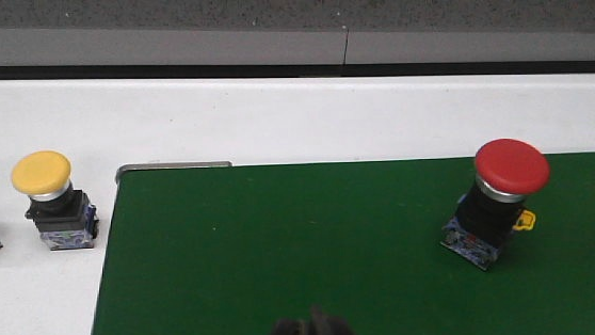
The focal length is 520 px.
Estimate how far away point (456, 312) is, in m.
0.307
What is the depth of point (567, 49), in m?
0.537
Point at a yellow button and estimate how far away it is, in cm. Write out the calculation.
Pixel: (43, 173)
Opposite edges: (12, 172), (69, 172)
Size in the image = 69 - 12 = 57 px
True size ≈ 3.7 cm
Distance = focal length × true size / size in the image = 520 × 3.7 / 57 = 33.8 cm
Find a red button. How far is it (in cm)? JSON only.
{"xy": [510, 164], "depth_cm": 27.9}
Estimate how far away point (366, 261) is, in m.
0.326
